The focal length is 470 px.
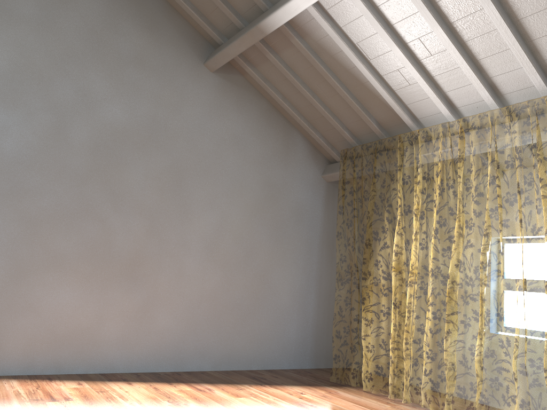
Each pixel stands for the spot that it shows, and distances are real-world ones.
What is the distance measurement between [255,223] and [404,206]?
10.2 m

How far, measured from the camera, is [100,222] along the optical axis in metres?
4.43

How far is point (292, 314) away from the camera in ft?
18.4

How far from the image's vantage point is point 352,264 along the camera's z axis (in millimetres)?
12650

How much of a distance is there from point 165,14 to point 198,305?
121 inches

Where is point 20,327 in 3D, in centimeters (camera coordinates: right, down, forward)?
(-213, 103, 398)

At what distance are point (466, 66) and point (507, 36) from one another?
0.43 meters

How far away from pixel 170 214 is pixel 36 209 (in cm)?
123

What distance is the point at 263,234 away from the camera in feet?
17.9

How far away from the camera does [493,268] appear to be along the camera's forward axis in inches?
473

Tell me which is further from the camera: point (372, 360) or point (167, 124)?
point (372, 360)

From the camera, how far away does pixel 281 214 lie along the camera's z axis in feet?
18.5

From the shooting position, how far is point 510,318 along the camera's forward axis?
1142cm

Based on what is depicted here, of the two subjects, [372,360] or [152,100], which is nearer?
[152,100]

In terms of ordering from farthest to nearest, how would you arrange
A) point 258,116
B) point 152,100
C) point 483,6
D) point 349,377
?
point 349,377, point 258,116, point 152,100, point 483,6

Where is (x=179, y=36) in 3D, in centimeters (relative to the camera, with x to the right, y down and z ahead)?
(-100, -181, 507)

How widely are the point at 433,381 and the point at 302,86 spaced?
34.0ft

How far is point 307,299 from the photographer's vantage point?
18.8 ft

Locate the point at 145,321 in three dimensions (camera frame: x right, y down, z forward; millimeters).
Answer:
(-1239, 1130, 4586)

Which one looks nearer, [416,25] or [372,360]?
[416,25]

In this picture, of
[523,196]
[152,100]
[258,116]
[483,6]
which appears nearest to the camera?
[483,6]

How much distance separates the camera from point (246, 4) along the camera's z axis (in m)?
4.53

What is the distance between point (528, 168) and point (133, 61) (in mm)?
10406
